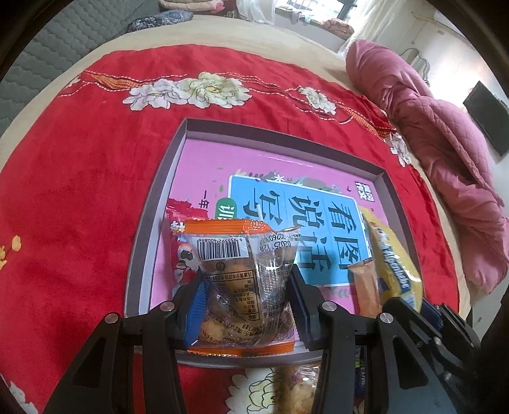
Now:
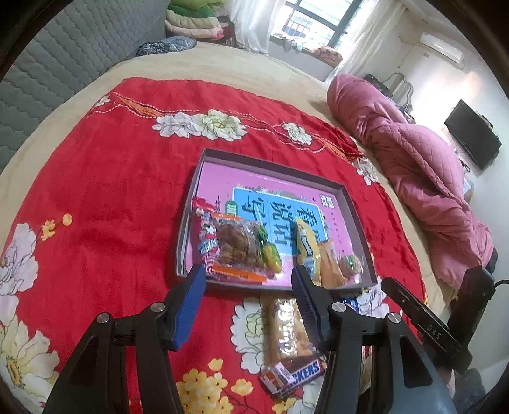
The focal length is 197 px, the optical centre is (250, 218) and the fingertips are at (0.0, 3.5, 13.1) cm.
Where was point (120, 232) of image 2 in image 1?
[65, 264]
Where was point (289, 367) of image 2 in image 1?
out of view
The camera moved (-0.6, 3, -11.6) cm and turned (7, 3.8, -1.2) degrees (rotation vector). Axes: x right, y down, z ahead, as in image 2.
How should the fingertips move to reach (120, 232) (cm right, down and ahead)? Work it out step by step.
Match in image 1: (65, 264)
Lens distortion: too large to triangulate
Estimated depth ≈ 20.8 cm
Right of the camera ≈ -16.4 cm
Down from the camera ≈ 1.8 cm
Offset = (right, down, depth) − fingertips = (-16.4, 1.8, 20.8) − (0.0, 3.5, 13.1) = (-16.4, -1.7, 7.7) cm
If I closed now, would that point be between the fingertips? no
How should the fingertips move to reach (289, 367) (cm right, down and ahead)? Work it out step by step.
Match in image 1: out of view, so can't triangulate
Estimated depth ≈ 16.8 cm
Right of the camera ≈ 4.3 cm
Down from the camera ≈ 16.4 cm
Offset = (right, down, depth) − fingertips = (4.3, 16.4, 16.8) − (0.0, 3.5, 13.1) = (4.3, 12.9, 3.7) cm
If I closed now, would that point be between the fingertips? no
